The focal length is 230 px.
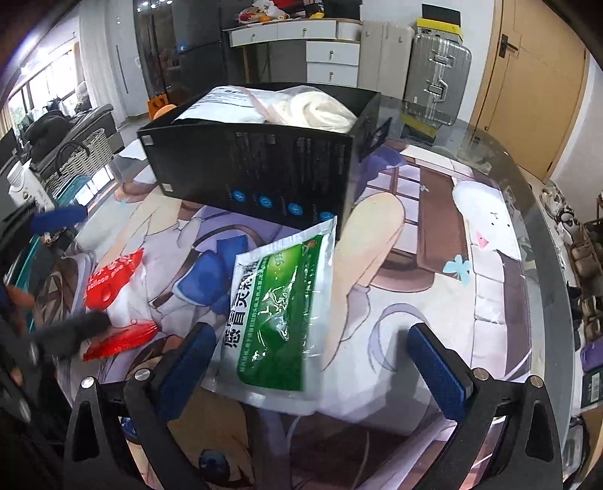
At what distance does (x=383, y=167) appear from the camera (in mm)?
195

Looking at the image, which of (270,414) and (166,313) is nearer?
(270,414)

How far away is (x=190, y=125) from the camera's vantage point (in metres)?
0.105

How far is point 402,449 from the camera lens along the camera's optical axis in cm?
7.4

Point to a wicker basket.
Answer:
[75, 155]

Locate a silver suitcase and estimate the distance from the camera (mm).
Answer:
(437, 81), 840 mm

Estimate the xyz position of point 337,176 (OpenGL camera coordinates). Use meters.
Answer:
(0.012, 0.041, -0.107)

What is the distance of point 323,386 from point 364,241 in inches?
3.51

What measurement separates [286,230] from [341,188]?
0.166 ft

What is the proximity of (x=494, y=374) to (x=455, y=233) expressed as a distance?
105 millimetres

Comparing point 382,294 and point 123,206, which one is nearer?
point 382,294

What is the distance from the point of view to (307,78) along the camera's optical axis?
3.772 ft

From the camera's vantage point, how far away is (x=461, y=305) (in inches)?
4.58

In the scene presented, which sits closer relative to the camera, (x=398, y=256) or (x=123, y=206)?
(x=398, y=256)

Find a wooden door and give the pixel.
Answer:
[528,94]

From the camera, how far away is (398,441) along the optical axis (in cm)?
7.7

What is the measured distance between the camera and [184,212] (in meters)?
0.160

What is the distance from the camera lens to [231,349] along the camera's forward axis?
0.102 m

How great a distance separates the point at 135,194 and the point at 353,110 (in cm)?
22.7

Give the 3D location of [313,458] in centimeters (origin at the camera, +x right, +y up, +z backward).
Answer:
(0.0, -8.6, -7.4)

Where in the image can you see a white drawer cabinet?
[328, 49]
